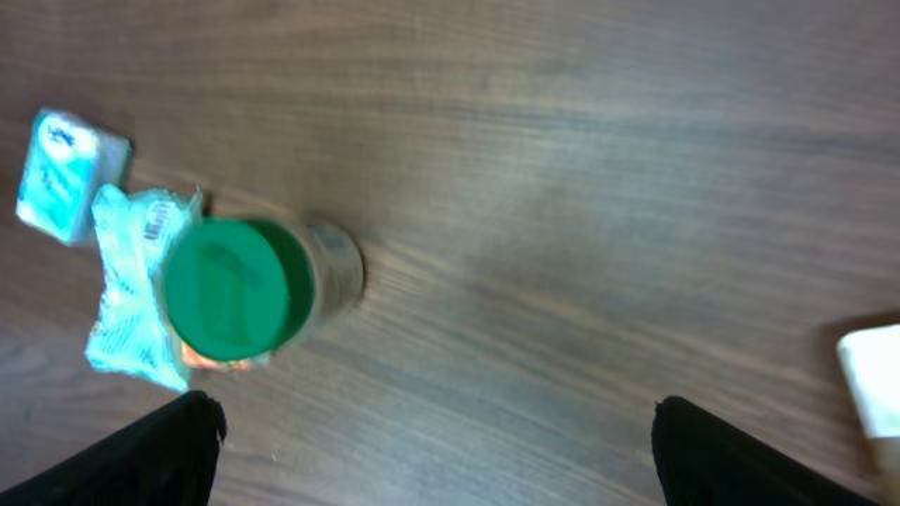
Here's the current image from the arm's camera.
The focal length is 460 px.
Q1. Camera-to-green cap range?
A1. About 197 millimetres

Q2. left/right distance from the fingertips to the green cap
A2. 90 millimetres left

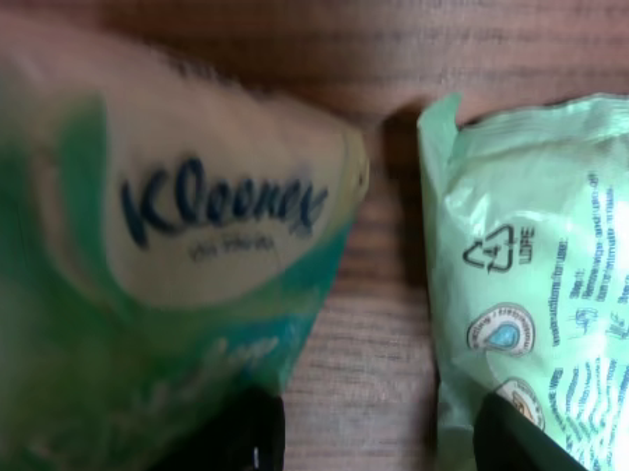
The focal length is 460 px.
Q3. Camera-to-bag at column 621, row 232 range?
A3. About 85 millimetres

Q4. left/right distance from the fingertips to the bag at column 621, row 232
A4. 47 millimetres right

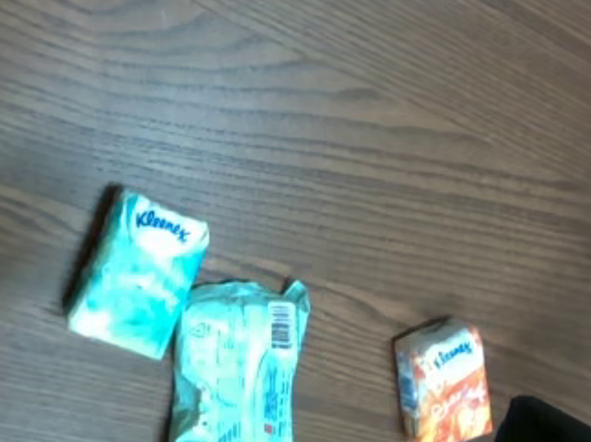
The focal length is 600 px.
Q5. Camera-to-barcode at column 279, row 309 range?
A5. About 330 millimetres

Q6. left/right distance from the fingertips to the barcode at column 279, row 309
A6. 38 millimetres right

